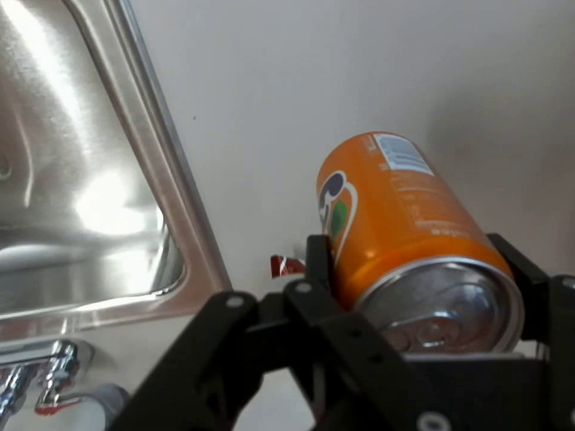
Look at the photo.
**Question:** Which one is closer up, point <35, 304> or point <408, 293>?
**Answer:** Point <408, 293>.

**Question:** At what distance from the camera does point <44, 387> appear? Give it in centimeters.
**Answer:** Approx. 45.7 cm.

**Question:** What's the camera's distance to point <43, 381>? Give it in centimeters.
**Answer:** Approx. 46.4 cm.

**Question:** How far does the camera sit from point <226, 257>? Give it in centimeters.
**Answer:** Approx. 41.0 cm.

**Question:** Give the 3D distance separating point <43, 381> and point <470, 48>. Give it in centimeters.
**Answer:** Approx. 49.5 cm.

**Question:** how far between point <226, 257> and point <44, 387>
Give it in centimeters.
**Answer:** Approx. 23.0 cm.

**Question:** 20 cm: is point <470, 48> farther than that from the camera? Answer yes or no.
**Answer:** Yes.

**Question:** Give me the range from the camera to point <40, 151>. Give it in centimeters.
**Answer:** Approx. 45.1 cm.

